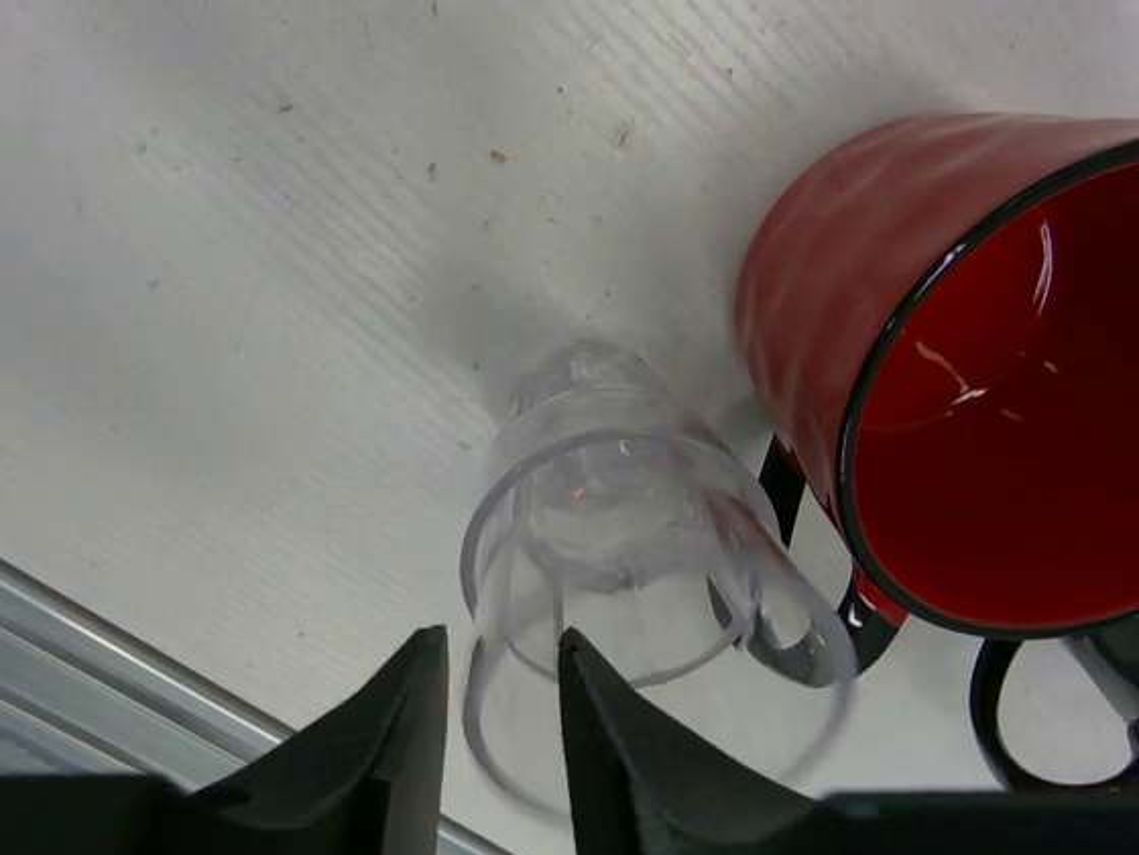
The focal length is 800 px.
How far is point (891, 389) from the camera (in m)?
0.207
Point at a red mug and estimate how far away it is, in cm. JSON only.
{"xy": [979, 487], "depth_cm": 18.0}
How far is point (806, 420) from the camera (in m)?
0.146
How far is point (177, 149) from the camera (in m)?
0.183
